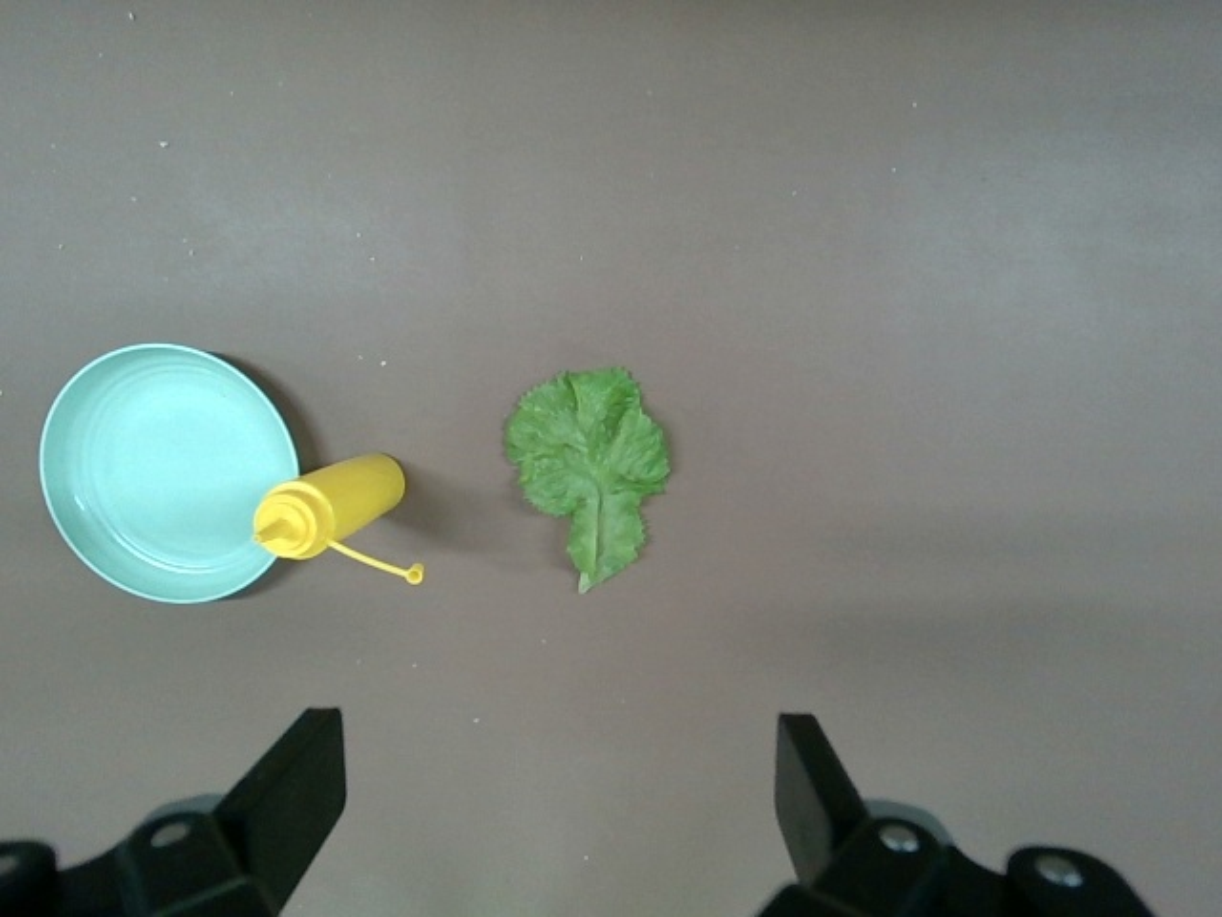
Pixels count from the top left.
Which side of the image centre has room free of the mint green plate at column 163, row 472, left or right?
Right.

Which side of the image, left or right, is farther from the mint green plate at column 163, row 472?
Right.

If someone said the crinkly green lettuce leaf is to the right of the yellow squeeze bottle at column 335, row 505 in this photo, would they be wrong?
No.

If the camera were pointing due south, would the yellow squeeze bottle at column 335, row 505 be east or west of the crinkly green lettuce leaf?
East.

